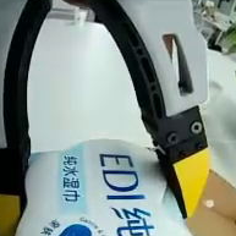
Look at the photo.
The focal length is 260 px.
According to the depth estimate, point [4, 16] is 8.1 centimetres from the camera.
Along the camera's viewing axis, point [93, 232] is 9.0 centimetres out.
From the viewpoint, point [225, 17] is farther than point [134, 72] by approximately 541.1 centimetres.
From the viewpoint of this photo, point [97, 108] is 54.9 centimetres away.
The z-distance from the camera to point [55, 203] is 10.1 centimetres.
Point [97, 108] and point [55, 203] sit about 45.2 centimetres from each other.
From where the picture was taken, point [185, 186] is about 12.0 centimetres away.
